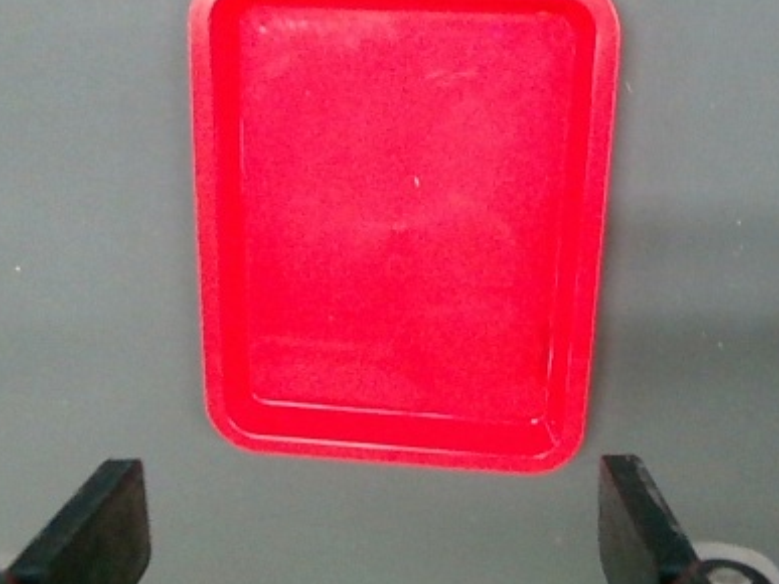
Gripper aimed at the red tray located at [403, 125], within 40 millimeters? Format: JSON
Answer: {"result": false}
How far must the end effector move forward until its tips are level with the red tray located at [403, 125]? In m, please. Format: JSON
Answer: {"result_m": 0.362}
